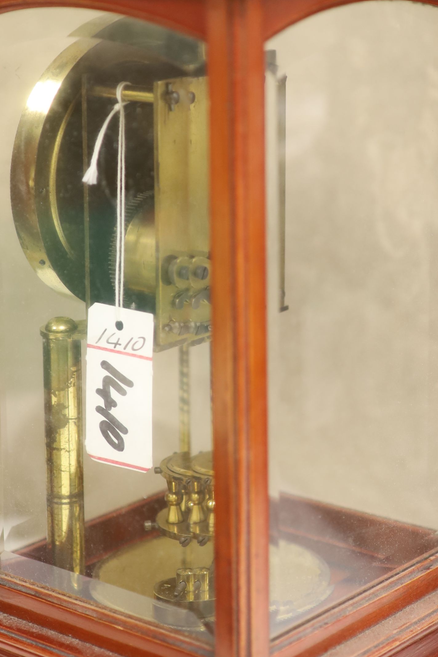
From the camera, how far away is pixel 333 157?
1.03 metres

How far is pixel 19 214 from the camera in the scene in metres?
1.06

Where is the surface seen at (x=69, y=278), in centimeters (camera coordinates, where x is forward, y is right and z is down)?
(106, -12, -4)

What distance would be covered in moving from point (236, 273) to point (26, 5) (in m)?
0.27

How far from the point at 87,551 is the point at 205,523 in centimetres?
10

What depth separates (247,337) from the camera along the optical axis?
2.96 feet

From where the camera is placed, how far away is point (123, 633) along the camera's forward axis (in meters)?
1.04

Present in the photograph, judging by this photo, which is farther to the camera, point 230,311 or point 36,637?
point 36,637

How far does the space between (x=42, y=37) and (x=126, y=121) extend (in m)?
0.09

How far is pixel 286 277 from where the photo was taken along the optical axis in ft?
3.18

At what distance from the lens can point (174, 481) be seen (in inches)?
43.3

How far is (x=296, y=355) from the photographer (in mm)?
1015

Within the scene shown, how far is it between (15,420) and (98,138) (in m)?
0.25

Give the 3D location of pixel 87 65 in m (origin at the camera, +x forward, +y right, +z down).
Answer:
(1.01, -0.10, -0.20)

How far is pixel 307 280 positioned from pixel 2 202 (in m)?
0.25

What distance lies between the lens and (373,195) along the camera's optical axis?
1063 mm

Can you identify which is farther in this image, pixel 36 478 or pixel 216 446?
pixel 36 478

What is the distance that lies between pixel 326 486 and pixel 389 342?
0.13 metres

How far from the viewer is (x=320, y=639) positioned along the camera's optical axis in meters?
1.03

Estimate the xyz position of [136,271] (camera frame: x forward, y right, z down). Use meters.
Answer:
(1.02, -0.06, -0.04)
